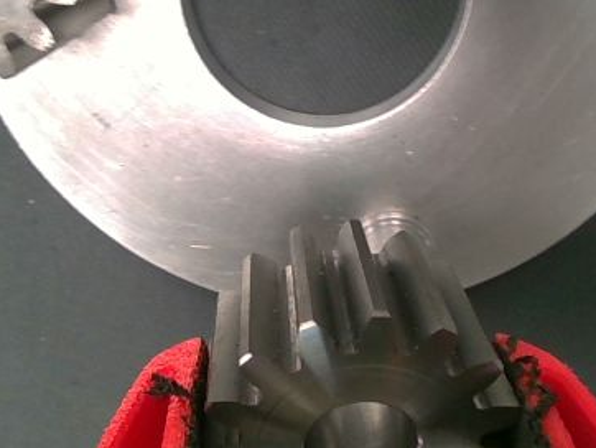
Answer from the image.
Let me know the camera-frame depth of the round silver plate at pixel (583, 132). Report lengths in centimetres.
It's about 12.4 centimetres away.
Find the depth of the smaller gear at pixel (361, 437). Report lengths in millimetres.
Roughly 87 millimetres from the viewpoint.
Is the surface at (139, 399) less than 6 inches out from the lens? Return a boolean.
true
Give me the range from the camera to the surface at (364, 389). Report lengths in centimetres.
Close to 8.1 centimetres.
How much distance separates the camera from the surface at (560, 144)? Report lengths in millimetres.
125 millimetres or so.
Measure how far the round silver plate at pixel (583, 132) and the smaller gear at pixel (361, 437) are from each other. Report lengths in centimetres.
It's about 7.7 centimetres.
